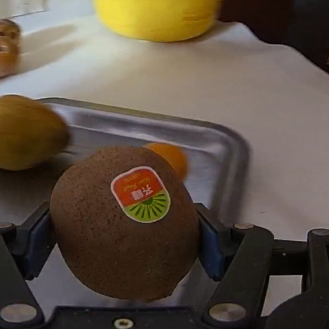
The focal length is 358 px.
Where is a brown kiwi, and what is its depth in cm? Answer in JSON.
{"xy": [123, 223], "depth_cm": 10.4}
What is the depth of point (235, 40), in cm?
46.0
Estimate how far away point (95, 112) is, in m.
0.30
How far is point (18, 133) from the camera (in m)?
0.23
